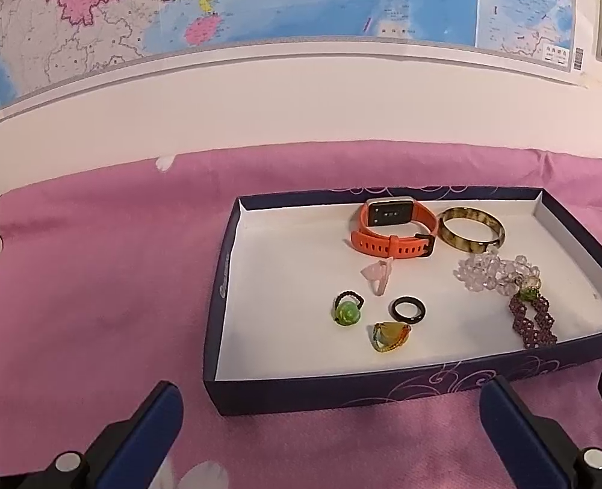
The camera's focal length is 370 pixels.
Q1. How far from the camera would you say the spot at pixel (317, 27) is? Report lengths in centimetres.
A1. 32.1

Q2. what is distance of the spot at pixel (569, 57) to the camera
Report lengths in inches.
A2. 12.3

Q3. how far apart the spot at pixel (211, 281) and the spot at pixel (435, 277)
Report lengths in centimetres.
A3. 16.6

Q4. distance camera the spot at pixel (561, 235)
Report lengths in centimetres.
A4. 28.5

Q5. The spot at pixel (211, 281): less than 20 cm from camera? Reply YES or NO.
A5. NO

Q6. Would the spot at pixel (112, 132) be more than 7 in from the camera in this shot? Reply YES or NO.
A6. YES

